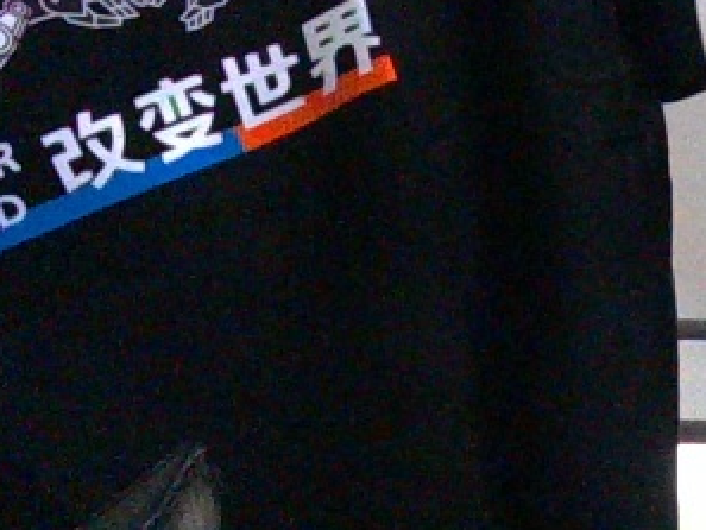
[INFO] the spot at [174, 495] distance to camera: 3.7 in
[INFO] the spot at [207, 276] depth estimate: 17.2 in
[INFO] the spot at [640, 72] z distance from camera: 16.2 in
[INFO] the spot at [640, 72] to the spot at [13, 219] straight line: 10.9 in
[INFO] 3D dist the spot at [174, 495] to the spot at [246, 39]: 13.0 in
[INFO] the spot at [148, 48]–the spot at [207, 276] distance: 4.0 in
[INFO] the spot at [13, 219] z-depth: 16.4 in
